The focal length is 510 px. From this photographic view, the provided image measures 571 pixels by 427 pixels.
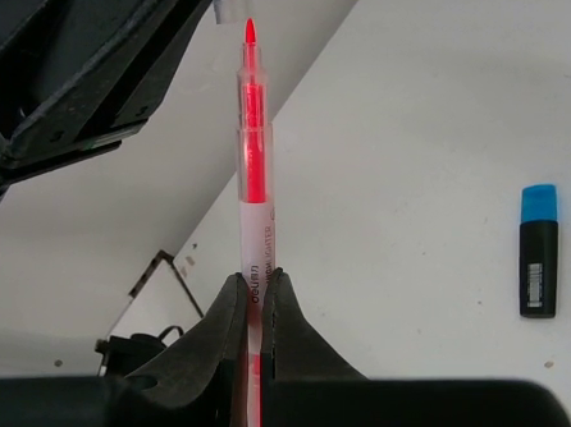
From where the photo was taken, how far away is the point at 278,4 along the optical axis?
29.42 inches

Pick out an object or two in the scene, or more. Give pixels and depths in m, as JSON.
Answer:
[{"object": "pink pen", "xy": [256, 210], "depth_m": 0.131}, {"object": "blue-and-black highlighter", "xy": [537, 267], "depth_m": 0.367}]

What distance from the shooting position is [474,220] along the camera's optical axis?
440mm

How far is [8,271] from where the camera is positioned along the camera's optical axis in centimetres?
72.1

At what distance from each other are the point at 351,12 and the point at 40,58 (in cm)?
69.0

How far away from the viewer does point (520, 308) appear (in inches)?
14.46

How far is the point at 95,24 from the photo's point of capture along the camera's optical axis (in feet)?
0.431

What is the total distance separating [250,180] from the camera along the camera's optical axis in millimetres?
130

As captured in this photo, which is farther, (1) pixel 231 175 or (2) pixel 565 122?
(1) pixel 231 175

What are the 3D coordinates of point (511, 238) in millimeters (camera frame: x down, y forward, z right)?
(20, 407, 182)

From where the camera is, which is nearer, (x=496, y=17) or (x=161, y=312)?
(x=496, y=17)

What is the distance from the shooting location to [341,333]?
48.4 cm

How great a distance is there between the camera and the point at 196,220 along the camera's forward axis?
82.2 cm

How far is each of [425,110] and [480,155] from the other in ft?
0.333

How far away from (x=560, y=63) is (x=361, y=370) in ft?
1.072

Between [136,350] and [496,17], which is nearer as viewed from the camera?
[136,350]

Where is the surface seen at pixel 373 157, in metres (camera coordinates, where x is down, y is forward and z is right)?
(-0.062, 0.570, 0.098)
